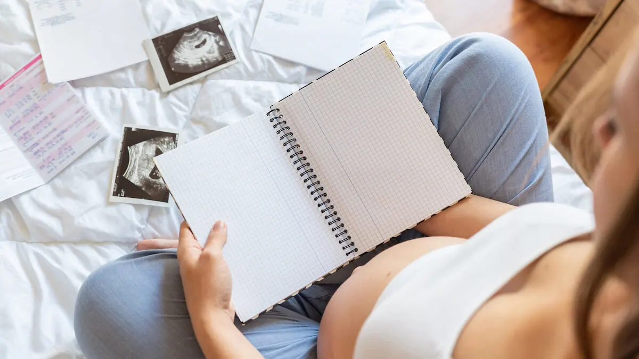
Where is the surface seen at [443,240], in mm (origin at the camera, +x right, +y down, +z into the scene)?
(188, 92, 684)

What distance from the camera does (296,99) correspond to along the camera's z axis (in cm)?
77

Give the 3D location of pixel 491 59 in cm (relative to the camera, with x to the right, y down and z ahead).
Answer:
(28, -20, 75)

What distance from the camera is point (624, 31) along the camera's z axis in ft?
3.34

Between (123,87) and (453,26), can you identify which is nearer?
(123,87)

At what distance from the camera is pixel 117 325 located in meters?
0.71

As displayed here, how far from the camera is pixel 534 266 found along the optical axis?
20.1 inches

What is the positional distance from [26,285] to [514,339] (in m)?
0.88

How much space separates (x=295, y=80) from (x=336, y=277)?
1.60 feet

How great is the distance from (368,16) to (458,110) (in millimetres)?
465

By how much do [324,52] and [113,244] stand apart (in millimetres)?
631

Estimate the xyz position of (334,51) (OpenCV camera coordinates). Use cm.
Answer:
(4, -30, 107)

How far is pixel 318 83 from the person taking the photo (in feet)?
2.50

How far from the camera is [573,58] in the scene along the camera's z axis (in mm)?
1183

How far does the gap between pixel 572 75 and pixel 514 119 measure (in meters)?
0.63

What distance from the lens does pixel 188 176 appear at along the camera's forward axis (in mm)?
740

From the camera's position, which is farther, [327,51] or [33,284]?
[327,51]

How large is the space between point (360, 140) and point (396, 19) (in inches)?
19.5

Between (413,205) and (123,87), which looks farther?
(123,87)

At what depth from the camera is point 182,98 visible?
1.02 m

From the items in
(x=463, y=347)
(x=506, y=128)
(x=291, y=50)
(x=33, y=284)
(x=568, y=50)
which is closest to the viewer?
(x=463, y=347)

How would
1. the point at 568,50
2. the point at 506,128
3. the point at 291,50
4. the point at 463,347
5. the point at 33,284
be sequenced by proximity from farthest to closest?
the point at 568,50
the point at 291,50
the point at 33,284
the point at 506,128
the point at 463,347

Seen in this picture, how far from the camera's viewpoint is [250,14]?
1.10 metres
